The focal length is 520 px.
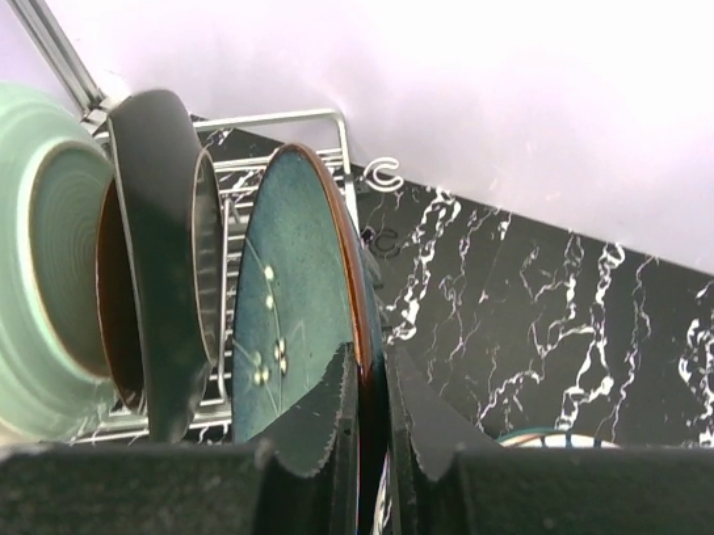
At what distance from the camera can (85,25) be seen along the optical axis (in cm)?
70.4

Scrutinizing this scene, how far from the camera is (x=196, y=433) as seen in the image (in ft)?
1.698

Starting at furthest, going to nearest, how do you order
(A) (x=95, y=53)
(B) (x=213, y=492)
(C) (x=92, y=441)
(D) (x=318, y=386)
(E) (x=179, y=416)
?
(A) (x=95, y=53), (C) (x=92, y=441), (E) (x=179, y=416), (D) (x=318, y=386), (B) (x=213, y=492)

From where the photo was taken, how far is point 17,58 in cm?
71.4

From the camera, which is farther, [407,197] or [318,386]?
[407,197]

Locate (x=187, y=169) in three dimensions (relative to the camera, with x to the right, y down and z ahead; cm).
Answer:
(-8.4, -4.8, 26.1)

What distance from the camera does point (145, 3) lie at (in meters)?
0.622

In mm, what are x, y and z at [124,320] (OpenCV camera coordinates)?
(-118, 27, 265)

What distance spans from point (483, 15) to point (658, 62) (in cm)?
15.3

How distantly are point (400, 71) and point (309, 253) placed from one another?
0.401m

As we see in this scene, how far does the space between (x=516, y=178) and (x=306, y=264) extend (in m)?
0.454

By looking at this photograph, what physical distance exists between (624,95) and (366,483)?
1.542 ft

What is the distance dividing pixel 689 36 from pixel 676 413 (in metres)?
0.352

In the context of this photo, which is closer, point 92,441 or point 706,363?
point 92,441

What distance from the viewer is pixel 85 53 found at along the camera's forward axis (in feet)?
2.476

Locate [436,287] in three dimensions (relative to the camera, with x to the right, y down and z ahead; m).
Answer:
(0.092, 0.024, 0.593)

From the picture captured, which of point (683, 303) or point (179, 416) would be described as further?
point (683, 303)

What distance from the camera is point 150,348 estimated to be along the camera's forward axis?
22.7cm

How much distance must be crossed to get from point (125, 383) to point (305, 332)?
122mm

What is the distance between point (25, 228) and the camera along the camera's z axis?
9.42 inches

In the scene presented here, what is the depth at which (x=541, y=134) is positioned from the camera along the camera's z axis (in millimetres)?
534

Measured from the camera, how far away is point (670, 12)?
0.391 m

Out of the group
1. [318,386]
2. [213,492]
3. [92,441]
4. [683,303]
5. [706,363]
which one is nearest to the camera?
[213,492]
